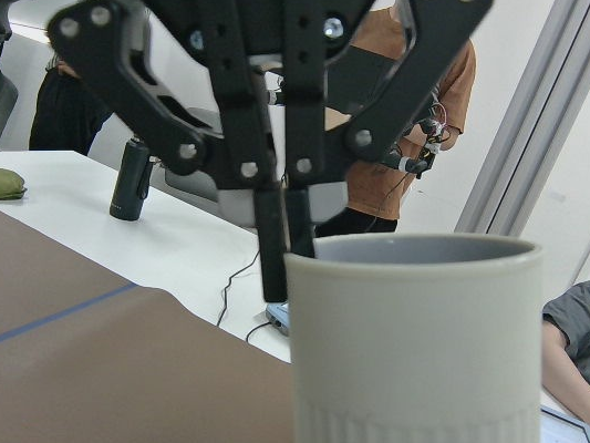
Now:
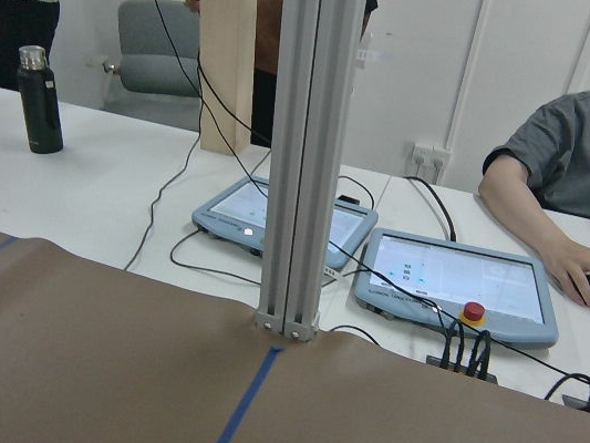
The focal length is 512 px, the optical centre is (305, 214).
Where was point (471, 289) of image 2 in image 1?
hidden
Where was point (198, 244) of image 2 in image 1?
[270, 335]
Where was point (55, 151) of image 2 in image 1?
[132, 219]
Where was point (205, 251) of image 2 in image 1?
[275, 343]
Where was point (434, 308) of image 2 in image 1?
out of view
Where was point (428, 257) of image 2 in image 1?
hidden
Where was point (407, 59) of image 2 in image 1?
[433, 218]
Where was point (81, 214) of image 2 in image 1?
[160, 281]
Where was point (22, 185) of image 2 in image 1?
[104, 242]
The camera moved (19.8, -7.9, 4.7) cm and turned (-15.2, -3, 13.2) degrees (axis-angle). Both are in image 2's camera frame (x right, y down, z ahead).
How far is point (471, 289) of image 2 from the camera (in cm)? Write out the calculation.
Match in image 1: hidden, so can't triangulate
Depth by eye ≈ 80.9 cm
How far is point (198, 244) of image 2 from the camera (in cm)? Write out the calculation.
Match in image 1: (270, 335)
Lens distortion: small
Corrected for the turn = (270, 335) rotated by (15.2, 3, -13.2) degrees = (310, 200)
Disparity in x = 310 - 198 = 112 px
Pixels from centre = 310 - 305 = 5 px
Depth = (focal length × move right - pixels from centre × move ahead) / disparity = (512 × 19.8 - 5 × 4.7) / 112 = (10137.6 - 23.5) / 112 = 10114.1 / 112 = 90.3 cm
